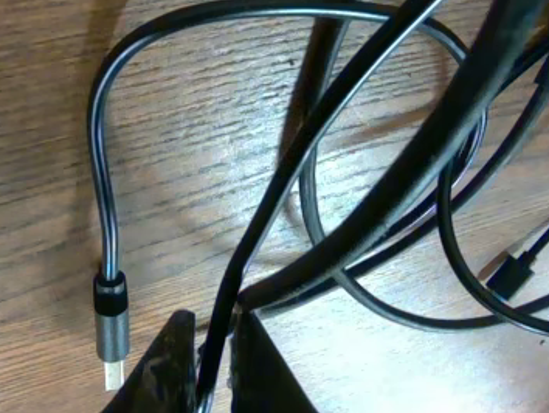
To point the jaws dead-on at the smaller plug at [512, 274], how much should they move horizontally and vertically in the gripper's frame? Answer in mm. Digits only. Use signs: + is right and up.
(+117, -59)
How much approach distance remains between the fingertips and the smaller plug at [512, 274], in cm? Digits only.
9.1
